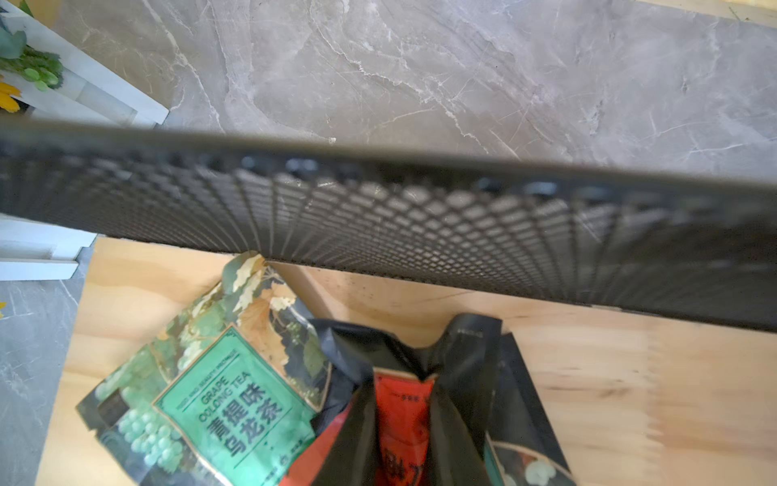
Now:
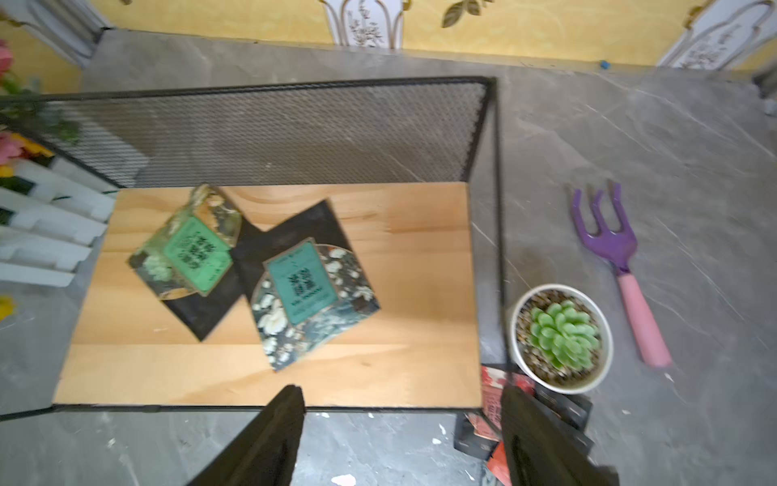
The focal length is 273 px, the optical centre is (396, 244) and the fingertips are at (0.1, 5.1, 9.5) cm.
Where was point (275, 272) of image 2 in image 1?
out of view
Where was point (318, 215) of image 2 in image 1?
[496, 370]
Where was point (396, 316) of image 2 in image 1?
out of view
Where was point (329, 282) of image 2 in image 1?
out of view
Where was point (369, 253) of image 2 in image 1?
[611, 482]
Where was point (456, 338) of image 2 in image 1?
out of view
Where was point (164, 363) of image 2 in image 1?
out of view
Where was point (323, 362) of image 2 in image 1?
out of view
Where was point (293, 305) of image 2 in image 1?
out of view
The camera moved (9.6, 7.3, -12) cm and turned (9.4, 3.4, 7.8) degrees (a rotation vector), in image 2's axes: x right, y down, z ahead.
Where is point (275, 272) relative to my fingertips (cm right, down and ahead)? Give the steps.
Same point in image 1: out of view, so can't triangulate
Depth by eye ≈ 19.6 cm
Right of the camera = (x − centre x) × depth / focal length = (275 − 396) × 19.6 / 273 = -8.7 cm
Down from the camera = (y − centre y) × depth / focal length = (272 − 244) × 19.6 / 273 = 2.0 cm
Offset = (right, down, depth) − fingertips = (-8.7, 2.0, 19.6) − (0.1, 5.1, 9.5) = (-8.8, -3.1, 10.1) cm
Is that point where the fingertips would close? no
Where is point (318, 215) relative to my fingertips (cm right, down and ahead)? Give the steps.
Same point in image 1: (496, 370)
Lens distortion: small
With the camera's turn undone = (496, 370) rotated by (-9.4, -3.4, -7.8) degrees = (506, 410)
Shift in y = 410 − 215 = 195 px
Pixels from centre = 410 − 244 = 166 px
Depth = (focal length × move down − pixels from centre × move ahead) / shift = (273 × 7.3 − 166 × (-12)) / 195 = (1992.9 − (-1992)) / 195 = 3984.9 / 195 = 20.4 cm
Right of the camera ≈ -5.9 cm
Down from the camera ≈ -2.0 cm
Offset = (right, down, depth) − fingertips = (-5.9, -2.0, 20.4) − (0.1, 5.1, 9.5) = (-6.0, -7.1, 10.9) cm
Is that point where the fingertips would close? no
